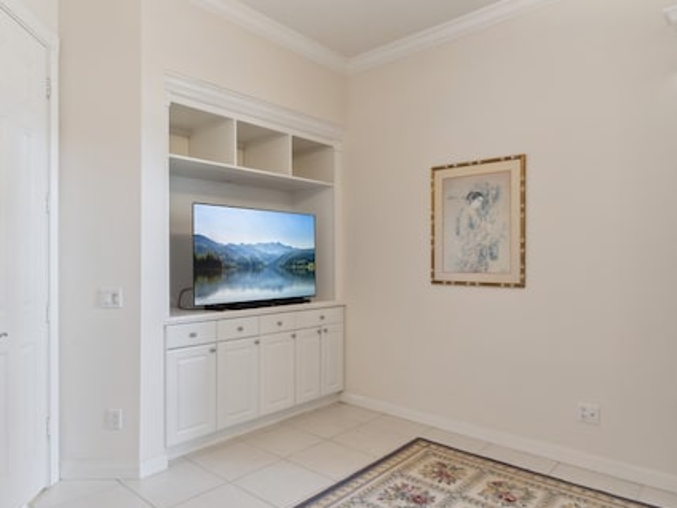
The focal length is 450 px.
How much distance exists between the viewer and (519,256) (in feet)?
10.3

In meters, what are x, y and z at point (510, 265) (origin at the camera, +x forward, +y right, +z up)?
(3.17, 1.15, -0.09)

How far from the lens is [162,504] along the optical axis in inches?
89.1

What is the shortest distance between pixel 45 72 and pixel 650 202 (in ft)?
11.3

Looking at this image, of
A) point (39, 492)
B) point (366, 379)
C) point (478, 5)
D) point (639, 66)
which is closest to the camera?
point (39, 492)

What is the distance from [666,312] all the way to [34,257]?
344 centimetres

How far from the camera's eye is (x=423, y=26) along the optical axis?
346 centimetres

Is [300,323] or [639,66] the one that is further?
[300,323]

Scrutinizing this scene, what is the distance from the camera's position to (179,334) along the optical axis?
2758 mm

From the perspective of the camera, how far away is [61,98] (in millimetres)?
2506

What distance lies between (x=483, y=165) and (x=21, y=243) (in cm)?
289

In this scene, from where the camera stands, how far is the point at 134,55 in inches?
101

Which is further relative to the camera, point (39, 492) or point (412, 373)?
point (412, 373)

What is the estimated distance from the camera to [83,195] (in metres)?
2.52

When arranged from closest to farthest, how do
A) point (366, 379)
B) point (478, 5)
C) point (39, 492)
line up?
point (39, 492), point (478, 5), point (366, 379)

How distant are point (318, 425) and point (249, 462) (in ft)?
2.56

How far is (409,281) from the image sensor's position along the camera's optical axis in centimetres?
365

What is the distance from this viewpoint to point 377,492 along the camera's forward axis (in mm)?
2469

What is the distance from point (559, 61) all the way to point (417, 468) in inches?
106

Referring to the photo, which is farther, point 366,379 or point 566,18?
point 366,379

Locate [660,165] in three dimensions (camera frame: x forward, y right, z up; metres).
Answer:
(2.66, 1.77, 0.49)

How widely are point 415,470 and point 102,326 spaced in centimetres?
206

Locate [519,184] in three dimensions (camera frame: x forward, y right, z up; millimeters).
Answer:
(3120, 1192, 458)
